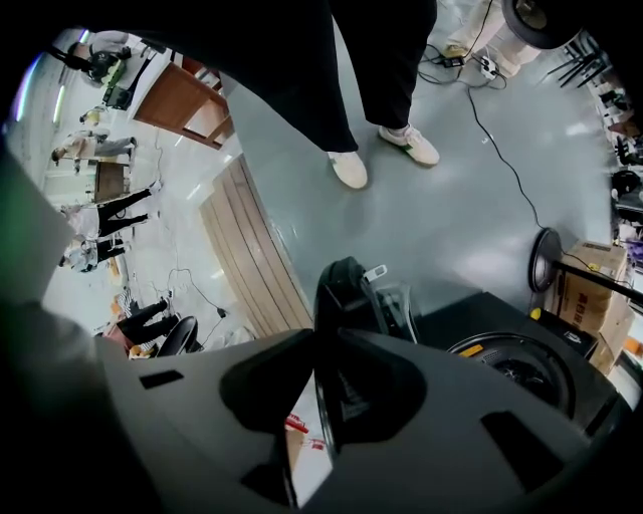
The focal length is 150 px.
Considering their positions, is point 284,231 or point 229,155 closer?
point 284,231

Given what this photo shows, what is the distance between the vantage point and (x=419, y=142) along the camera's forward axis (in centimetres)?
43.8

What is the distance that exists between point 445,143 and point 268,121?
32.07 inches

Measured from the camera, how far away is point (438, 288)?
0.59 meters

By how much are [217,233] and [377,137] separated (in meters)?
1.05

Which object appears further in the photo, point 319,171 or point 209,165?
point 209,165

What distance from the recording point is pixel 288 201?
2.049ft

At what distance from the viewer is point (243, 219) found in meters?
0.78

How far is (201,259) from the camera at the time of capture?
1108 mm

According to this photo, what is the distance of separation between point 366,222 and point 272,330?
87.7 cm

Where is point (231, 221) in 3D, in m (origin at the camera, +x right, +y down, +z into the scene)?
(-0.548, -0.203, 0.811)

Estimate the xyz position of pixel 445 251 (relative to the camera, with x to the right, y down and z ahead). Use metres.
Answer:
(0.530, -0.016, 0.552)

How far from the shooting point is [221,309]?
1137mm

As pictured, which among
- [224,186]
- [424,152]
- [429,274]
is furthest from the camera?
[224,186]

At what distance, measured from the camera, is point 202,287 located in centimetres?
116.0

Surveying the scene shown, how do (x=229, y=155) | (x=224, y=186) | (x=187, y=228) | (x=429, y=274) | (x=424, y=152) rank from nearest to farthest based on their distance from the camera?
(x=424, y=152) < (x=429, y=274) < (x=224, y=186) < (x=229, y=155) < (x=187, y=228)

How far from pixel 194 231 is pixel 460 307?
75.50 inches

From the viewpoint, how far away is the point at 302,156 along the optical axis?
57.4cm

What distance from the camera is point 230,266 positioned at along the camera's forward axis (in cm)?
90.1

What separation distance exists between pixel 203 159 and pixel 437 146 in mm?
1653

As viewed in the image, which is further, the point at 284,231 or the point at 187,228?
the point at 187,228

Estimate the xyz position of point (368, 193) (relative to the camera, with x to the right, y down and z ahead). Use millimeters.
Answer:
(179, -248, 566)

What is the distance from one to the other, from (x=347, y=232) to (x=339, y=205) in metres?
0.12
